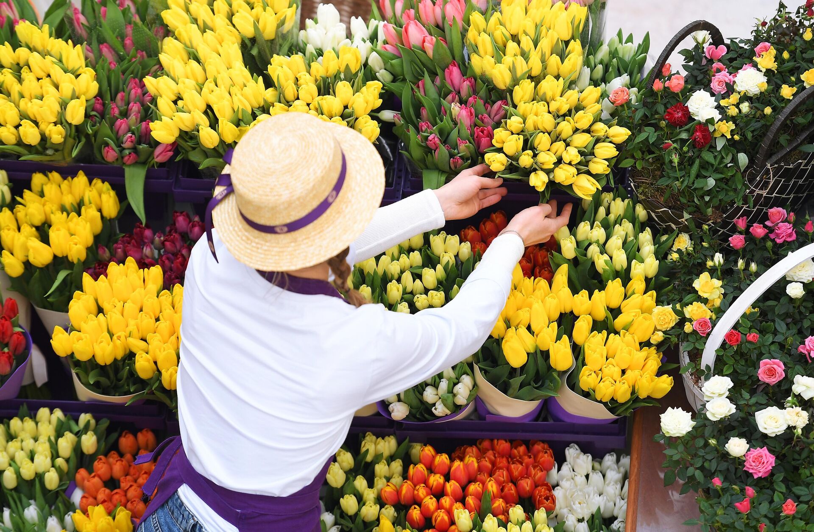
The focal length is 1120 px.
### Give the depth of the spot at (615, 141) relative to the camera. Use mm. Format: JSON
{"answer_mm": 2607}

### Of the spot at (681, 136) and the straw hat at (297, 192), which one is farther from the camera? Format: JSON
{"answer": "spot at (681, 136)"}

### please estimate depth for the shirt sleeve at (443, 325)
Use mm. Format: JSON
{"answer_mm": 2149}

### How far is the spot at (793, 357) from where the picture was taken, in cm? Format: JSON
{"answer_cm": 239.5}

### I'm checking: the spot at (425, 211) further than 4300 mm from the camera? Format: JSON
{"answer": false}

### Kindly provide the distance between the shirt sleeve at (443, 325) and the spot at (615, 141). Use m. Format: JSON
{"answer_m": 0.738}

